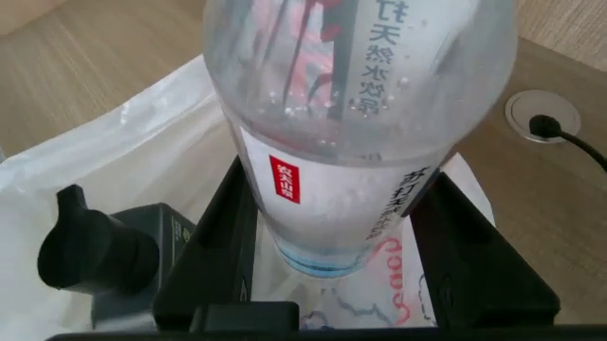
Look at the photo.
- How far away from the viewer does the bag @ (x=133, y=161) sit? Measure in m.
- Maybe 0.224 m.
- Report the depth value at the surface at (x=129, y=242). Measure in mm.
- 127 mm or so.
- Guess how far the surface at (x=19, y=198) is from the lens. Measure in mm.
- Estimated at 197 mm.
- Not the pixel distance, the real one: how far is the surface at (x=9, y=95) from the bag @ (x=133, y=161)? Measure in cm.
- ~29.1 cm
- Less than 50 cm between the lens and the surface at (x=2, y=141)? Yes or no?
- yes
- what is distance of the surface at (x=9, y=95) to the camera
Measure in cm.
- About 37.4 cm.
